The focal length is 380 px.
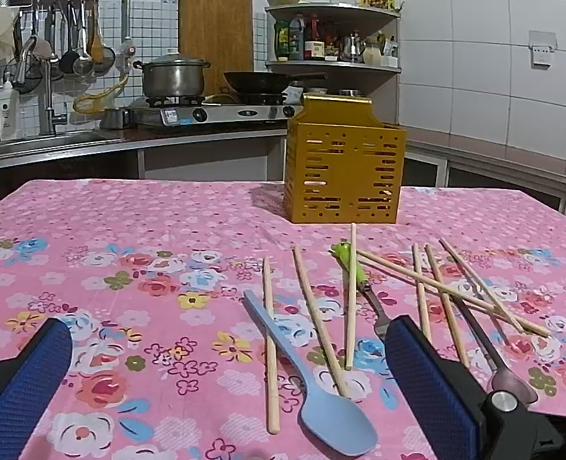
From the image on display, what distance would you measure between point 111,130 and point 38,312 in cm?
130.6

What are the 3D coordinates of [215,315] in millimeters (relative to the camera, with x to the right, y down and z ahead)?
(-51, 67, 291)

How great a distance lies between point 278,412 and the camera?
20.1cm

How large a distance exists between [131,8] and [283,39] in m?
0.860

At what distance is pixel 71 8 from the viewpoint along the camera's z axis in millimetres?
1202

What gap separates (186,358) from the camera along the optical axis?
0.239 m

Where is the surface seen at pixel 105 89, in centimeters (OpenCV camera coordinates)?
(-76.8, -62.4, 147.0)

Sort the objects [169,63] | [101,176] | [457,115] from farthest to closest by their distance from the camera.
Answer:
[457,115], [169,63], [101,176]

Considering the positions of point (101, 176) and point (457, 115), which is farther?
point (457, 115)

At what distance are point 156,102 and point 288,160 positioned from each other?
1.041m

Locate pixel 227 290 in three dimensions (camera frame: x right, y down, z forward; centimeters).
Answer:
(-4.7, 5.3, 32.7)

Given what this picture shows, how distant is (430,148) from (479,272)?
42.06 inches

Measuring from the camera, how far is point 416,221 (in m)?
0.520

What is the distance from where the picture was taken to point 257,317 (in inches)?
11.55

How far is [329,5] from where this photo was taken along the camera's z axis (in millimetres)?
1736

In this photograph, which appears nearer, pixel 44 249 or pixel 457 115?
pixel 44 249

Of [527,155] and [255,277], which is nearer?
[255,277]

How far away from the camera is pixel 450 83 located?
1.750m

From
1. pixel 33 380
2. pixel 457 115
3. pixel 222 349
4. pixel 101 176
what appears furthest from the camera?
pixel 457 115

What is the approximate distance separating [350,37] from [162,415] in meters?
2.038

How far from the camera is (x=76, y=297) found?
11.30 inches

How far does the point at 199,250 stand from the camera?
39.7 centimetres

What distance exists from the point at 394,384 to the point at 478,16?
1.945m
